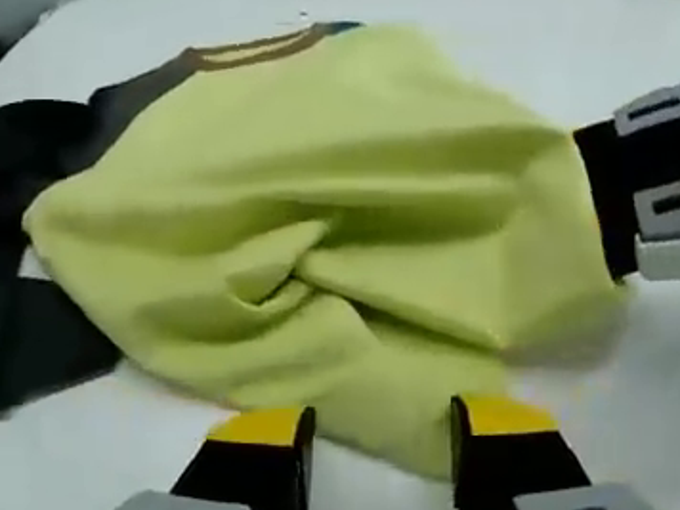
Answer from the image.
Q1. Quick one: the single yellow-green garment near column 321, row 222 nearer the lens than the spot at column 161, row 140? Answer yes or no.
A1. yes

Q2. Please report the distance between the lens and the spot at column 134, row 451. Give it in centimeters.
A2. Somewhere near 11.9 cm.

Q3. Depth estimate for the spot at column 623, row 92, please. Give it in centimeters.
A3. The camera is 28.2 cm from the spot at column 623, row 92.

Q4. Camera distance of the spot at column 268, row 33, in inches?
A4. Estimated at 13.7 in.

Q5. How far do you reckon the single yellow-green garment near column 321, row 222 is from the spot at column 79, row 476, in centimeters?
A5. Roughly 13.8 cm in a straight line.

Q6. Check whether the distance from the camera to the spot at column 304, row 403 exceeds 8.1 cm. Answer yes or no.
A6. yes

